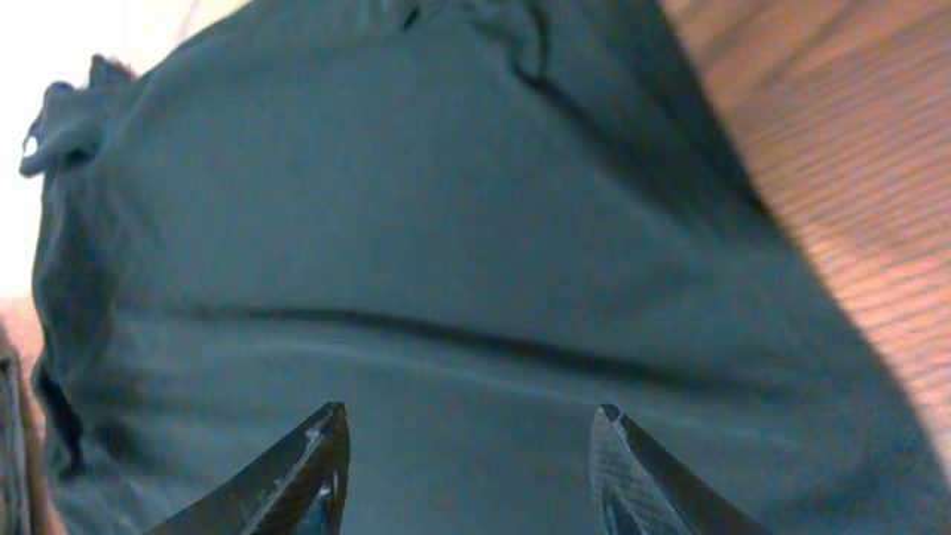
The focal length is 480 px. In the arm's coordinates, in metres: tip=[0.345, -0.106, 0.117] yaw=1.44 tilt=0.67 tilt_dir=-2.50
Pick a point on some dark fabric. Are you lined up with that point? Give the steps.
Dark fabric: at (404, 213)
Spot straight below the gripper: (617, 356)
Error right in the image ~ -0.113 m
Error up in the image ~ 0.069 m
Image right, in the arm's axes = (cos(yaw), sin(yaw)) = (cos(1.44), sin(1.44)) = (0.130, 0.991)
Image up, in the arm's axes = (-sin(yaw), cos(yaw)) = (-0.991, 0.130)
Move = error right * image right + error up * image up = -0.113 * (0.130, 0.991) + 0.069 * (-0.991, 0.130) = (-0.083, -0.103) m
Goal = tip + move = (0.345, -0.106) + (-0.083, -0.103) = (0.262, -0.209) m
Length of the move = sqrt((-0.083)**2 + (-0.103)**2) = 0.132 m
Lined up (within 0.02 m)? 0.132 >= 0.02, so no
